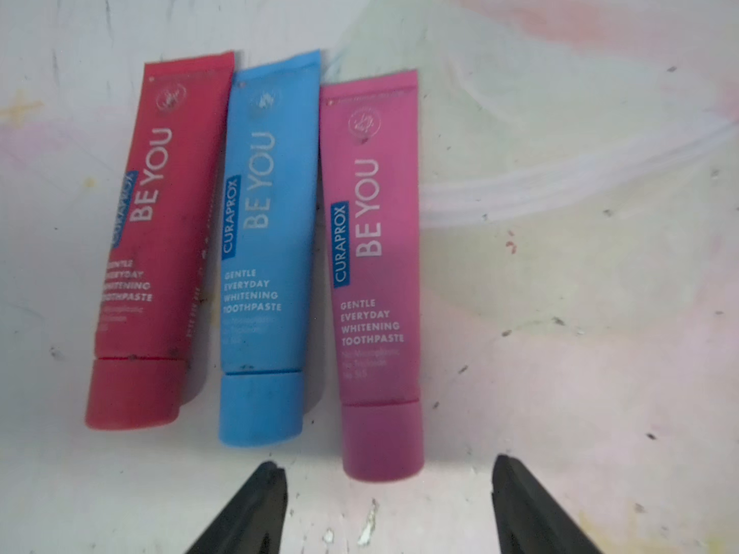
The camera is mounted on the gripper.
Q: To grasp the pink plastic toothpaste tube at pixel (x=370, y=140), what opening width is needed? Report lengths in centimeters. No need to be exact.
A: Around 3 centimeters, I'd say.
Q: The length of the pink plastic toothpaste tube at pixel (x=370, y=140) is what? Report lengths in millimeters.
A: It measures roughly 149 millimeters.
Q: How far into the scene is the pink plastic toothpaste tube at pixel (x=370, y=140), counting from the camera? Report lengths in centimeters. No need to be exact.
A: Approximately 14 centimeters.
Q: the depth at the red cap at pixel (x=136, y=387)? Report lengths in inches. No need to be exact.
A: That's 5 inches.
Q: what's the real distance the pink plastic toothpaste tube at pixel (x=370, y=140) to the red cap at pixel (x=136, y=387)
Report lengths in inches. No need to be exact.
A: Roughly 5 inches.
